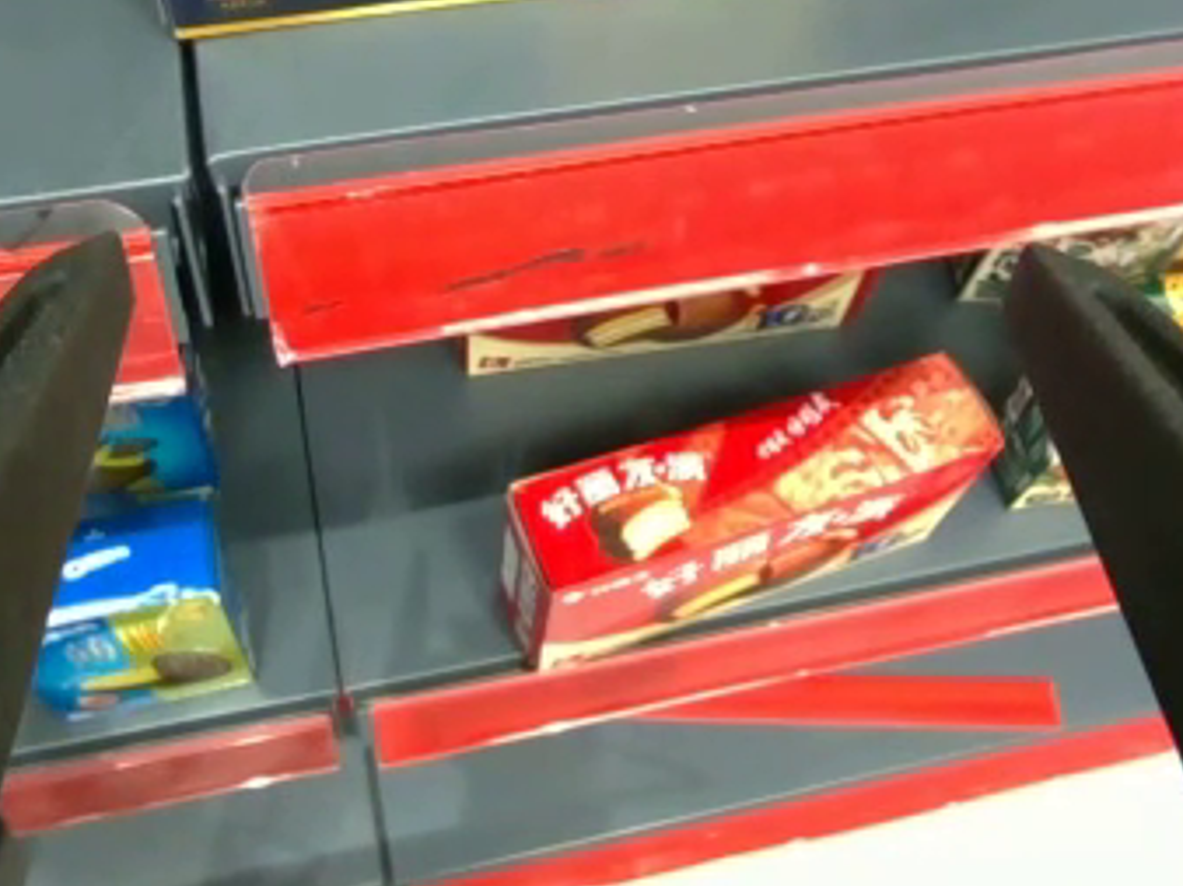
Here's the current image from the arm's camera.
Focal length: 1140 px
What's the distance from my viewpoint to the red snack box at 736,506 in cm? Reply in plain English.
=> Close to 48.3 cm.
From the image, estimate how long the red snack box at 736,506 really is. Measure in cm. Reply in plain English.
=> Approximately 23.3 cm.
